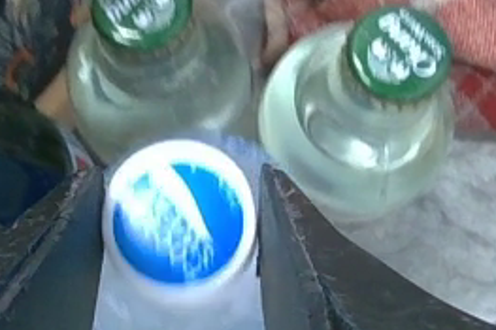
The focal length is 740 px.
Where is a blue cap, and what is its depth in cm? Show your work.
Pixel: (180, 215)
Opposite edges: (104, 214), (255, 214)
Apparent span = 255 - 104 = 151 px
Physical span: about 2.8 cm
Distance = focal length * physical span / apparent span = 740 * 2.8 / 151 = 13.7 cm
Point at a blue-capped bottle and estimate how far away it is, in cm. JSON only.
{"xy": [180, 297], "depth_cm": 13.4}
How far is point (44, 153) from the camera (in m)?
0.19
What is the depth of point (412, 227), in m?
0.34
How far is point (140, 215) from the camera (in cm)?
13.4
